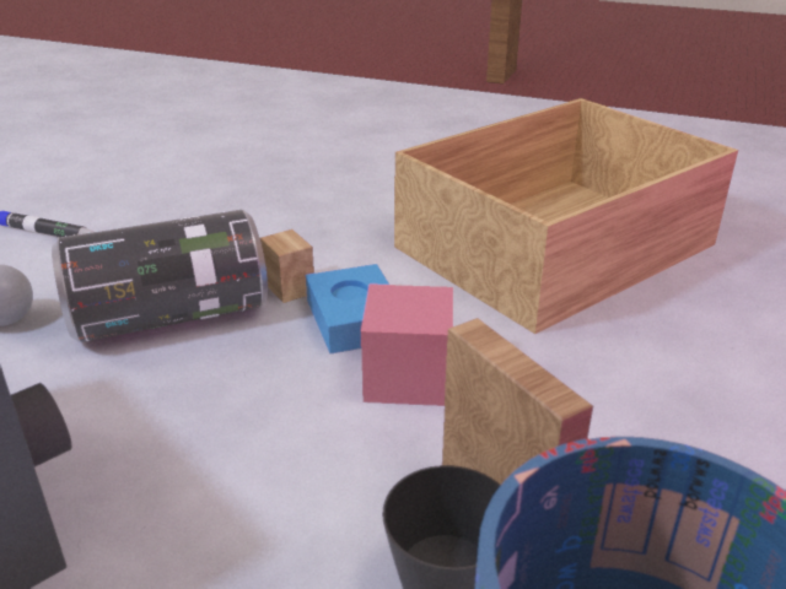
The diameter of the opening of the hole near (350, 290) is 25 millimeters.
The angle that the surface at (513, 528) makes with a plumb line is 0°.
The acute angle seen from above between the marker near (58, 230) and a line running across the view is 20°.
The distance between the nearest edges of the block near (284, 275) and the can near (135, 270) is 7 millimeters.
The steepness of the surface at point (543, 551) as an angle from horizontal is 90°.
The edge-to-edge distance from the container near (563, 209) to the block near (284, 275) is 82 millimeters.
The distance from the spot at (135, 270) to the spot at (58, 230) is 180 millimeters.
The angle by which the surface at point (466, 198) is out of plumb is 0°.
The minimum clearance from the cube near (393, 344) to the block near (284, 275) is 79 millimeters.
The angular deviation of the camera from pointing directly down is 58°.
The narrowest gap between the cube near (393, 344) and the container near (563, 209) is 58 millimeters.
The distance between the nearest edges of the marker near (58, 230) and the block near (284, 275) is 136 millimeters.
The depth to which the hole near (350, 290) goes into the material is 5 millimeters.
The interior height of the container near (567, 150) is 74 millimeters.
